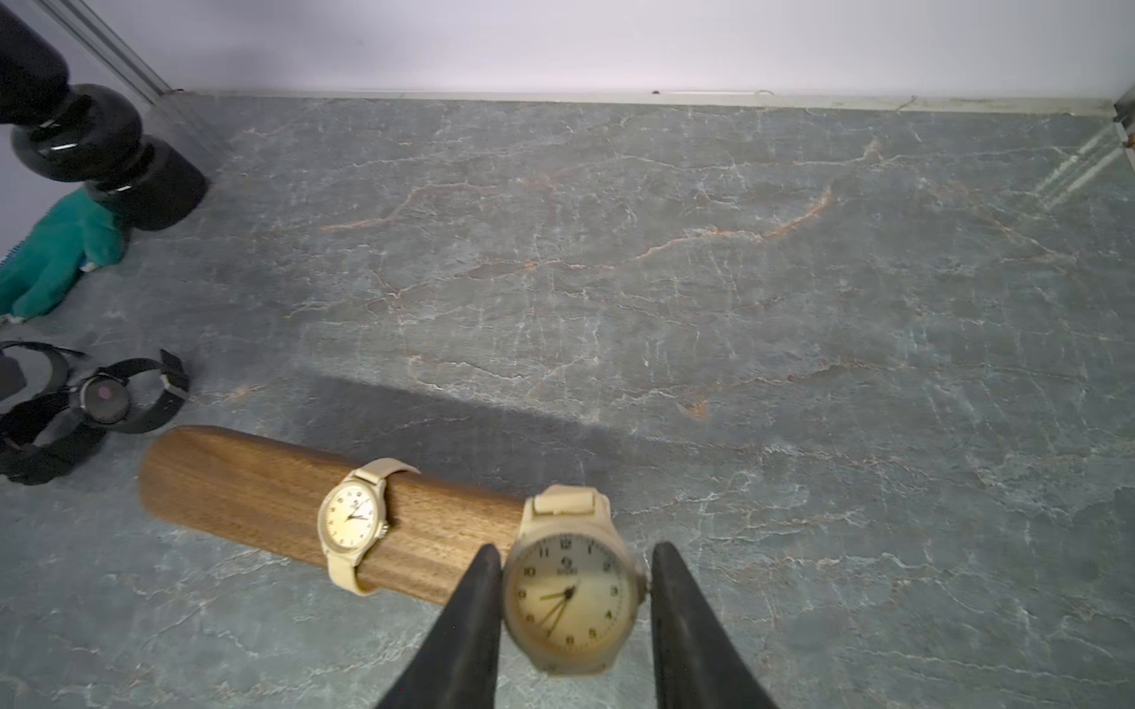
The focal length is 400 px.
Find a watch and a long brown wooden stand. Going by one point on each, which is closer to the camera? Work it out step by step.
Watch: at (573, 586), depth ≈ 8.0 cm
Long brown wooden stand: at (238, 485), depth ≈ 21.4 cm
Depths: 8.0 < 21.4
Answer: watch
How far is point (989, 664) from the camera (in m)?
0.205
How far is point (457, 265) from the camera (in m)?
0.364
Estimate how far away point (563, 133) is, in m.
0.418
